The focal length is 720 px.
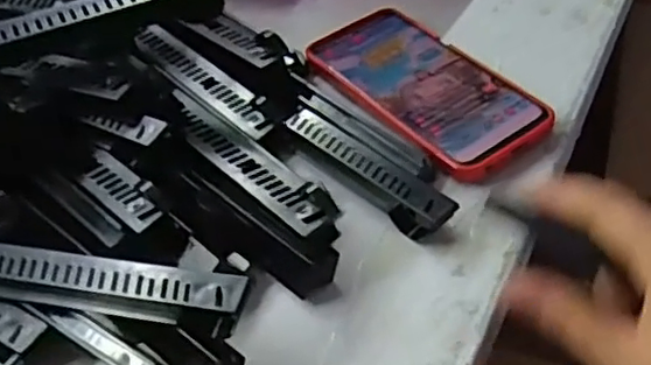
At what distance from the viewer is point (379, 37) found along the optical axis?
0.488 meters

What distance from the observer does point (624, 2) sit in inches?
20.04

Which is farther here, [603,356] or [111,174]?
[111,174]

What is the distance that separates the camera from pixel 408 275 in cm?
36.6

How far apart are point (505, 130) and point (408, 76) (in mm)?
77

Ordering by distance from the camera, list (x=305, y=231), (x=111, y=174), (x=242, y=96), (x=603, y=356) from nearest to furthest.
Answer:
(x=603, y=356) < (x=305, y=231) < (x=111, y=174) < (x=242, y=96)

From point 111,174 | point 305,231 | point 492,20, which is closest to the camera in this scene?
point 305,231

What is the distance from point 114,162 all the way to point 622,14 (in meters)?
0.358

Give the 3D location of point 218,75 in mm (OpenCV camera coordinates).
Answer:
(-65, -67, 473)

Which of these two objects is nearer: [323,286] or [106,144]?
[323,286]

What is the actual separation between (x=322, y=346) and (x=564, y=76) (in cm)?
24.2

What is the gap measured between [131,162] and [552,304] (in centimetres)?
24.0

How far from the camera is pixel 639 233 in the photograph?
0.267 m

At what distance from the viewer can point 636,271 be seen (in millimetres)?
265

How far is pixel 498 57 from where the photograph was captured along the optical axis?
1.567 feet

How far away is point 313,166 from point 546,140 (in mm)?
139

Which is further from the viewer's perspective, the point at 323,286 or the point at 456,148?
the point at 456,148

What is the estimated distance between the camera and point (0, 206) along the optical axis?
0.407 m

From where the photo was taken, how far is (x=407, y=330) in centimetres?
34.3

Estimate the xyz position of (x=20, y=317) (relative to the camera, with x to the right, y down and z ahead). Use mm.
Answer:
(-141, 64, 355)

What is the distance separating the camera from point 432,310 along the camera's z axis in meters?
0.349

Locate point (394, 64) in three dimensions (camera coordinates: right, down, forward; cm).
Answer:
(4.5, -7.5, 46.5)

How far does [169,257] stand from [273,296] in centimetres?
5.5
